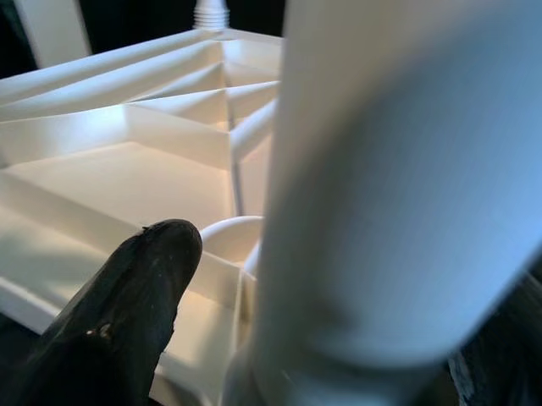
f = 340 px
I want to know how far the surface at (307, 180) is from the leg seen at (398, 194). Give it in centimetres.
Approx. 1.2 cm.
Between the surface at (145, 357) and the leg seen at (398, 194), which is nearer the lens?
The leg seen at (398, 194).
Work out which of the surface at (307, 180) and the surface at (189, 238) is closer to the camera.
The surface at (307, 180).
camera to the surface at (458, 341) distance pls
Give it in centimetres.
Approx. 6.1 cm.
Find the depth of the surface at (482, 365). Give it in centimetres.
Approx. 6.2 cm.
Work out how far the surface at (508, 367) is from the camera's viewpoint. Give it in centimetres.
Approx. 5.9 cm.
